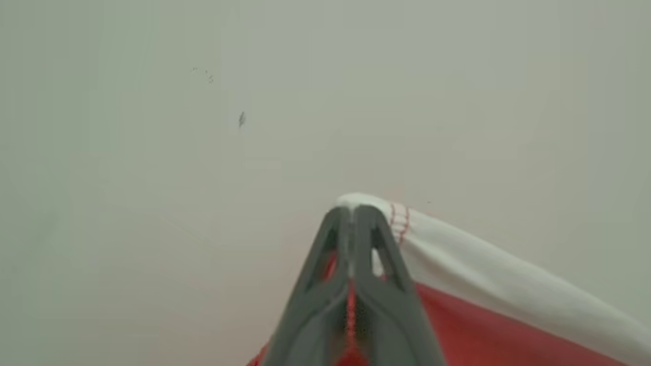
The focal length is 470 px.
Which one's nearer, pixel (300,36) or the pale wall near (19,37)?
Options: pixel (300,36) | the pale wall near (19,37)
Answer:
the pale wall near (19,37)
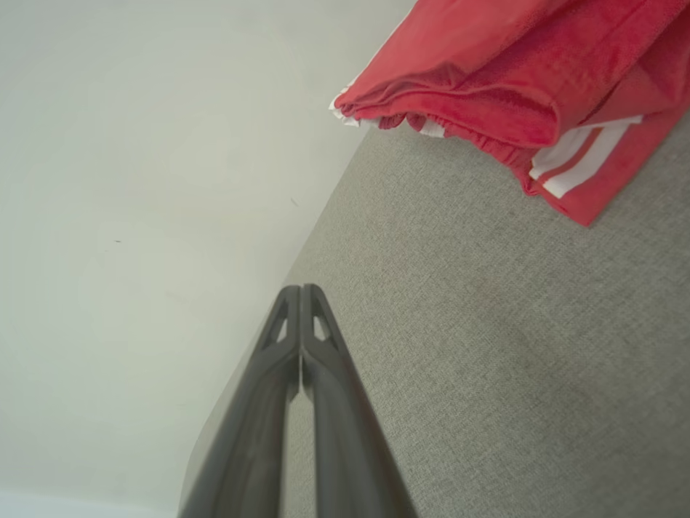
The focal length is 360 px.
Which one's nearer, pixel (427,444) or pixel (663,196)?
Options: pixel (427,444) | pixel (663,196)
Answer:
pixel (663,196)
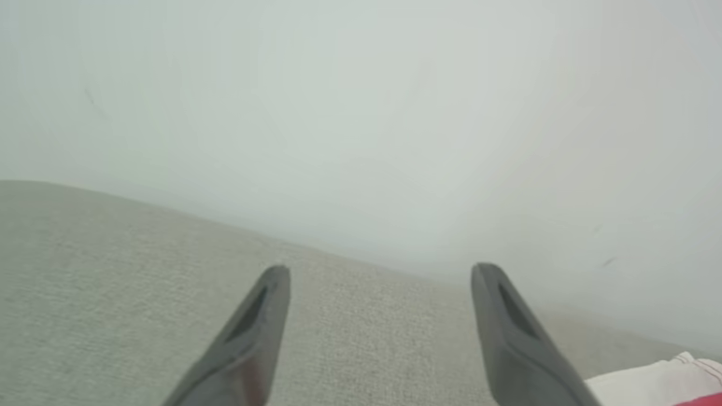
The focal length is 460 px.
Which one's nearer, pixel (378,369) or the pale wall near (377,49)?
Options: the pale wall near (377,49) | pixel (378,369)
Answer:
pixel (378,369)
